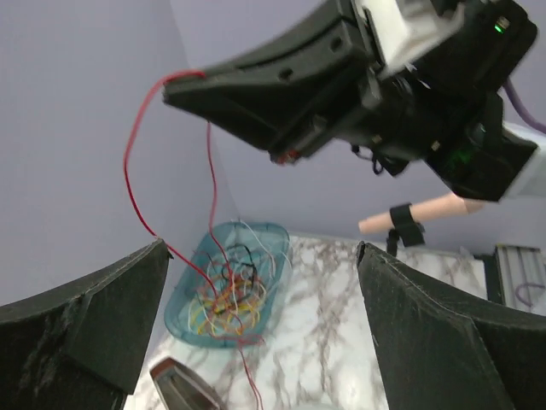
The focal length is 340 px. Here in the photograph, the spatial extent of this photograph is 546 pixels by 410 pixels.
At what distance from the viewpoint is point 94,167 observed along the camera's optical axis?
1.981 feet

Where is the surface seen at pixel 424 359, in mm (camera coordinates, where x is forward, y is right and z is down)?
(84, 38, 38)

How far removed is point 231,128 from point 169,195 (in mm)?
605

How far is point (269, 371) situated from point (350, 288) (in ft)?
0.910

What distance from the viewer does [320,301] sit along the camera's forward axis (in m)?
0.817

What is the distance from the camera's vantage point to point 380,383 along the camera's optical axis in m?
0.650

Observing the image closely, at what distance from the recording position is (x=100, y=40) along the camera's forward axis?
0.588 metres

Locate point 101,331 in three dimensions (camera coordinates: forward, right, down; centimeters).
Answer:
(9.4, -4.9, 3.5)

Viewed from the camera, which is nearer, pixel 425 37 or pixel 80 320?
pixel 80 320

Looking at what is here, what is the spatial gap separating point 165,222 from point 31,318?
75.6 centimetres

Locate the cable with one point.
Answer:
(125, 166)

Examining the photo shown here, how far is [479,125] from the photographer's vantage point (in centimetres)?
25.1

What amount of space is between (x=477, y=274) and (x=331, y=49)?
2.627 feet

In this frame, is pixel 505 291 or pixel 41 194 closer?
pixel 41 194

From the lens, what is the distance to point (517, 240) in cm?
81.5

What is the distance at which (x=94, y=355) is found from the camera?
0.297ft

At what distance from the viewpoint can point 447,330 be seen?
0.239 ft

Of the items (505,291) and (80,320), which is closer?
(80,320)
